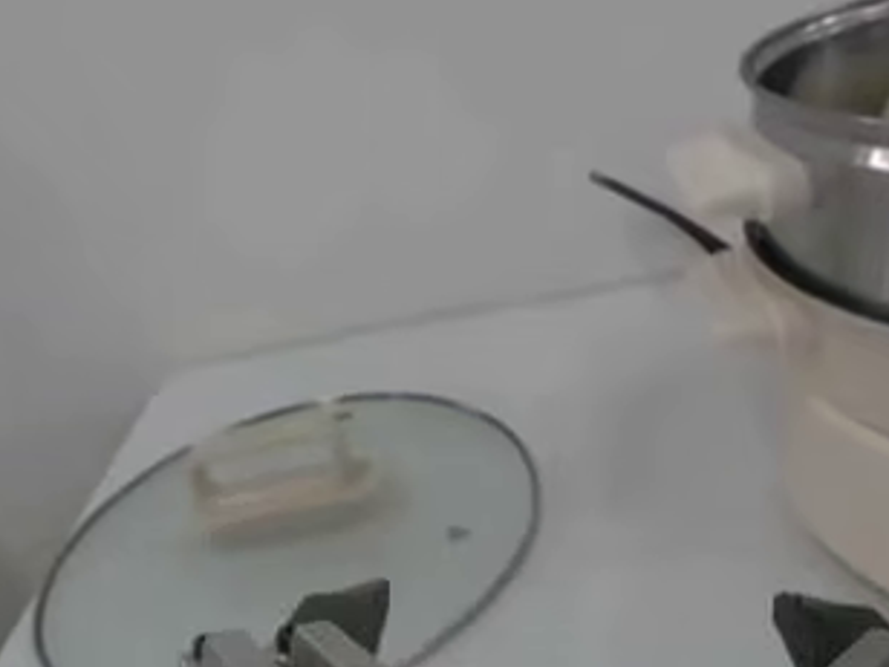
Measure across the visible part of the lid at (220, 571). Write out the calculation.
Physical size ≈ 27.5 cm
Endpoints: (35, 622), (537, 485)
Size in the image = √((537 - 35)² + (622 - 485)²) = 520 px
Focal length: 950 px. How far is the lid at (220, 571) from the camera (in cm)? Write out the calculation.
Distance from the camera = focal length × physical size / size in the image = 950 × 27.5 / 520 = 50.2 cm
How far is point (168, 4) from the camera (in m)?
0.626
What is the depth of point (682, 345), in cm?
64.8
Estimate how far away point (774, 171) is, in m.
0.353
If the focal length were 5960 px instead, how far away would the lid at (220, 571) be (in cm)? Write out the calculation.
Distance from the camera = focal length × physical size / size in the image = 5960 × 27.5 / 520 = 315.2 cm
